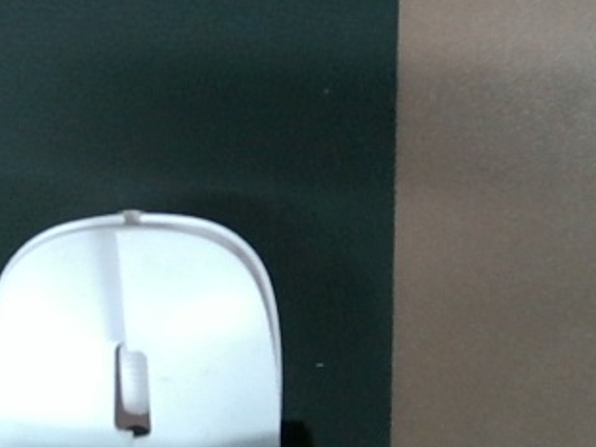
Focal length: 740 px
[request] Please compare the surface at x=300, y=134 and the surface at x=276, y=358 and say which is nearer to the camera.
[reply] surface at x=276, y=358
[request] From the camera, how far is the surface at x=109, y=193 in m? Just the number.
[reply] 0.187
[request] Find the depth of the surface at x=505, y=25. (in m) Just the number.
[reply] 0.197
